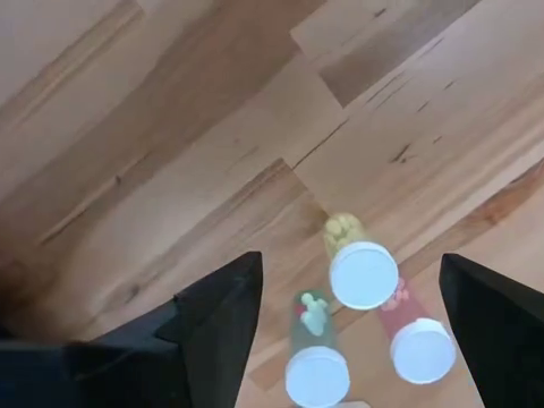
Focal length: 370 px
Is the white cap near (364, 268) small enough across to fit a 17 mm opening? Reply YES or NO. NO
